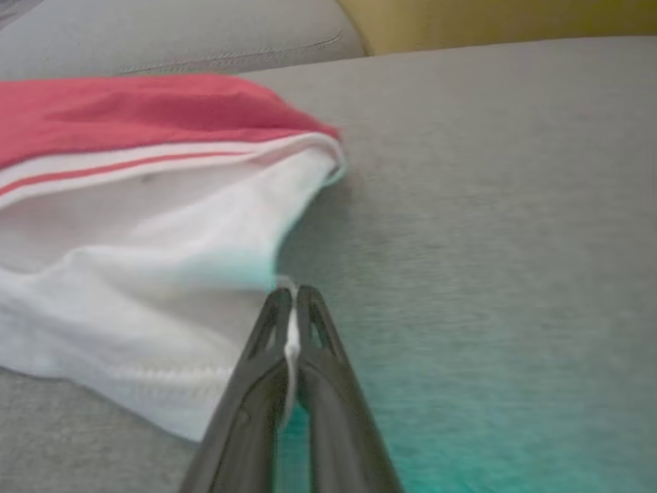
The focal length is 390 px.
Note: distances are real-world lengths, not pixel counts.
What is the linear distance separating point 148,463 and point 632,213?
0.553 ft

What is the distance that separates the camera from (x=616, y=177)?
6.19 inches

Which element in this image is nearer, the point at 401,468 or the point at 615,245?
the point at 401,468

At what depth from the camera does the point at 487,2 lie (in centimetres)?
39.0

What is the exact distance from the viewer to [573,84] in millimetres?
224

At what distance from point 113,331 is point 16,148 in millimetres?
66

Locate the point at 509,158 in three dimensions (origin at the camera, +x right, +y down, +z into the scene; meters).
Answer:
(0.073, -0.036, 0.167)

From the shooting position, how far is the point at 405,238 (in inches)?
5.25

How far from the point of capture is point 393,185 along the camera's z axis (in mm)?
154

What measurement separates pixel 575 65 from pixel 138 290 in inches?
11.01

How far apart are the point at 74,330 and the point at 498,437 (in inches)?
4.19

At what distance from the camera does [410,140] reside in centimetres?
17.9

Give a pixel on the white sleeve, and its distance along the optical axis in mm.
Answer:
(139, 300), 97 mm

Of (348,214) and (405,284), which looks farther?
(348,214)

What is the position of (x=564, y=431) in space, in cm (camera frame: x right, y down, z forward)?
(5.4, 4.2, 9.1)

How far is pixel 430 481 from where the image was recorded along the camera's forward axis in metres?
0.082

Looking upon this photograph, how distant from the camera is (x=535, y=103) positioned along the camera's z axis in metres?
0.205

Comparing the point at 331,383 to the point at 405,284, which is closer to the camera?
the point at 331,383
